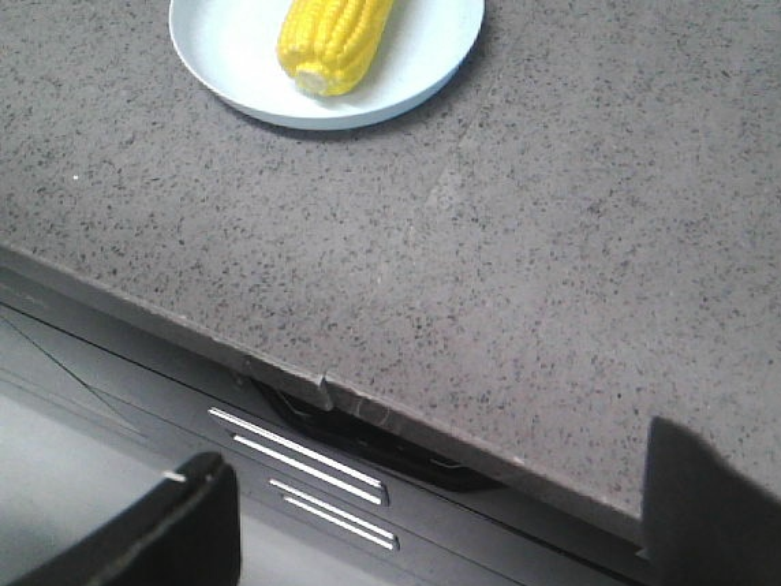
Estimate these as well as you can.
[request] For a person standing where the camera is and facing the same way, which hand, left or right, is nearer to the plate at [223, 37]?
[reply] left
[request] Suppose the robot wants the plate at [223, 37] dead centre in its view. Should it rotate the camera right or left?
[reply] left
